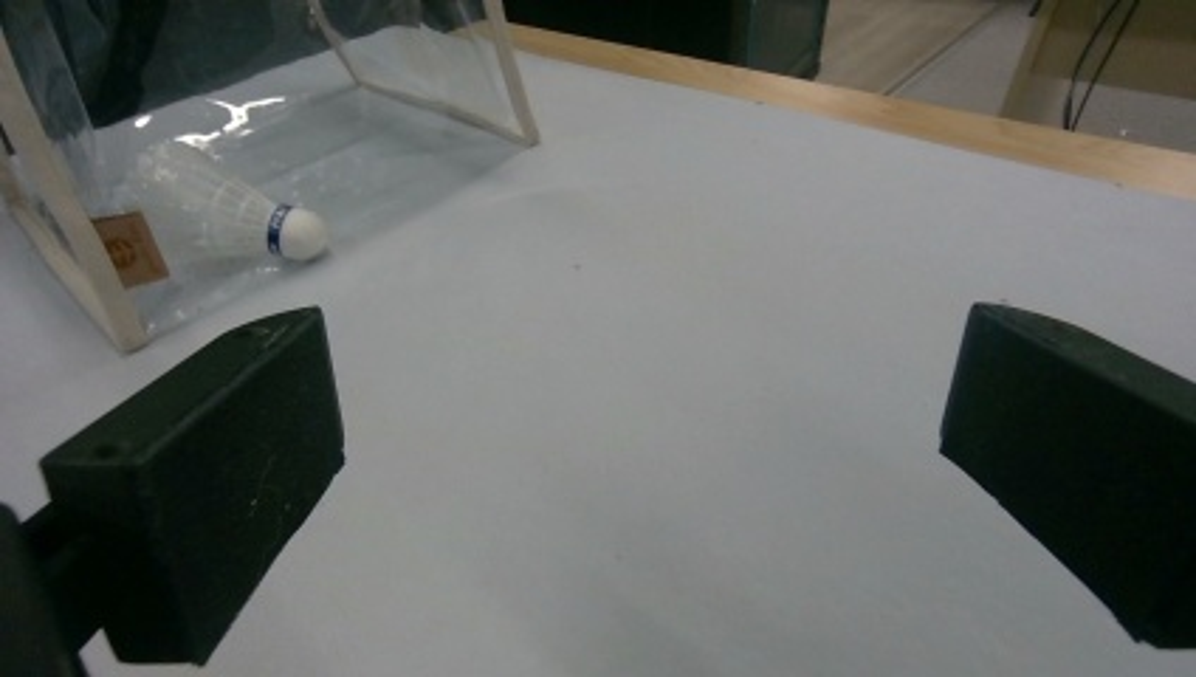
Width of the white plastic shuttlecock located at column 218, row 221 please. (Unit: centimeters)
4.0 cm.

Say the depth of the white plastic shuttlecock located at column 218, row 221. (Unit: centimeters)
28.8 cm.

